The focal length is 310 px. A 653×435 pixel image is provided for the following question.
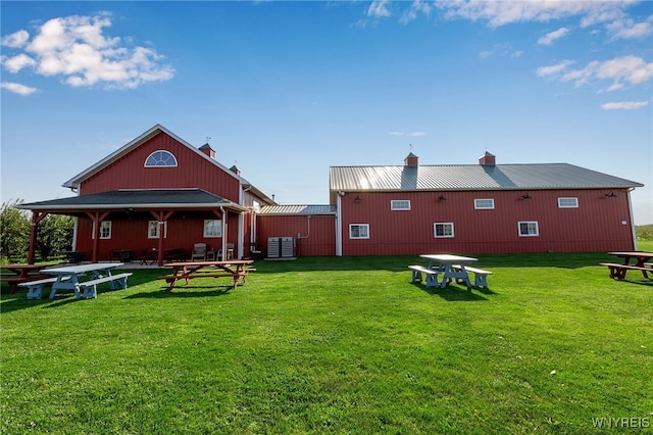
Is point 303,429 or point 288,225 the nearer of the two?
point 303,429

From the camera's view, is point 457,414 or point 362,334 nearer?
point 457,414

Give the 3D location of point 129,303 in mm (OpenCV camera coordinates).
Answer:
(-4019, 1755, 6215)

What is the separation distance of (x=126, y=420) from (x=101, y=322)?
3.22 metres

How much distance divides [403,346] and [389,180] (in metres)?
15.2

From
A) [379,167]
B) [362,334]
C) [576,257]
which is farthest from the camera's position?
[379,167]

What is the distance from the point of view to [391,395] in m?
2.74

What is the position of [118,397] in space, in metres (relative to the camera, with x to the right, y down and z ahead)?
(-1.88, 1.63, 2.76)

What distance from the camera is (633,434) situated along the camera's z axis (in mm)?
2254

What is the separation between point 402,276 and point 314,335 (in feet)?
18.3

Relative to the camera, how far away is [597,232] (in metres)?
16.6

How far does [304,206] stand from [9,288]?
13050 millimetres

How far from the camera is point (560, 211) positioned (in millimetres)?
16781

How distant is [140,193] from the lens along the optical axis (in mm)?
14648

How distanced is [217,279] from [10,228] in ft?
61.8

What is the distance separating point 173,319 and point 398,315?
373 centimetres

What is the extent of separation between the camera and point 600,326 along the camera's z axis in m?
4.41

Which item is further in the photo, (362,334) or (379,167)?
(379,167)

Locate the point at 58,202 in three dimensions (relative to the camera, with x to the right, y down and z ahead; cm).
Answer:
(-1101, -61, 1255)

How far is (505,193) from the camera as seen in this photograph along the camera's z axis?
16938 mm

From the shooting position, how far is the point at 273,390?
2.84m

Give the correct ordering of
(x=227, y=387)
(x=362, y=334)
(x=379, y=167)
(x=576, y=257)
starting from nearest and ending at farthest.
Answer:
1. (x=227, y=387)
2. (x=362, y=334)
3. (x=576, y=257)
4. (x=379, y=167)

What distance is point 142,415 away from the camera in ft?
8.26
